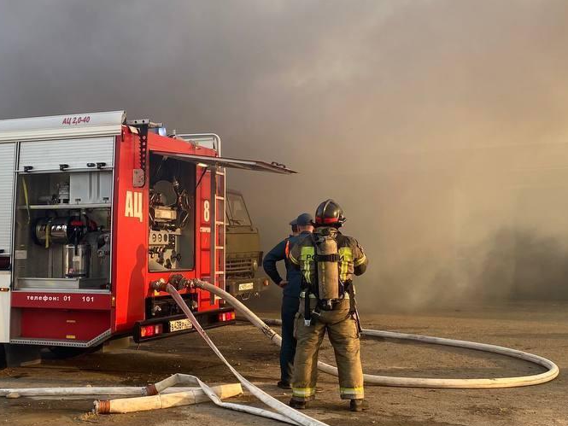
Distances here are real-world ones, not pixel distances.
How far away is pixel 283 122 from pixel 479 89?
13.8 feet

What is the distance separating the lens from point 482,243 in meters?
16.6

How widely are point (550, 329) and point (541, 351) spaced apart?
255cm

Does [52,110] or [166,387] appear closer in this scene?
[166,387]

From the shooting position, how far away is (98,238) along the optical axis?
6.87m

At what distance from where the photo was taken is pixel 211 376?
7043 mm

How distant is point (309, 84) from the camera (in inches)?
624

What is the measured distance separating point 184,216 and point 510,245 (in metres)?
11.6

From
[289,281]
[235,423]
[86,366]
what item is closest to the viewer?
[235,423]

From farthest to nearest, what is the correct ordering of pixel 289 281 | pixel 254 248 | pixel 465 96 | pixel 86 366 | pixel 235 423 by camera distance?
1. pixel 465 96
2. pixel 254 248
3. pixel 86 366
4. pixel 289 281
5. pixel 235 423

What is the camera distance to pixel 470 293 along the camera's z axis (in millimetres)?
17102

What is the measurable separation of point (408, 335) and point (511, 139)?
708cm

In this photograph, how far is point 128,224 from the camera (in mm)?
6514

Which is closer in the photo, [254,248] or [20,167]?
[20,167]

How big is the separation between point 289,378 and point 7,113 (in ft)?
40.3

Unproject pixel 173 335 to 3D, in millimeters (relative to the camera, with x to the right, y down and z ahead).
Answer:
(-1092, 1218, 6877)

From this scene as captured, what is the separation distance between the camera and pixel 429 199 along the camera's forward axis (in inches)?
629

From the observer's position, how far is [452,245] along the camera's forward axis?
641 inches

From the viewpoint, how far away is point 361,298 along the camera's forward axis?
15.9 metres

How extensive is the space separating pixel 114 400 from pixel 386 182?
38.3 feet

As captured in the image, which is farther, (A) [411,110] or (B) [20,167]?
(A) [411,110]

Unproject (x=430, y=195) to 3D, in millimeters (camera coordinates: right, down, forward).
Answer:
(3194, -398, 15947)

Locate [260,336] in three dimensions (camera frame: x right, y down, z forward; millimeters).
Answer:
(-344, 1799, 10225)
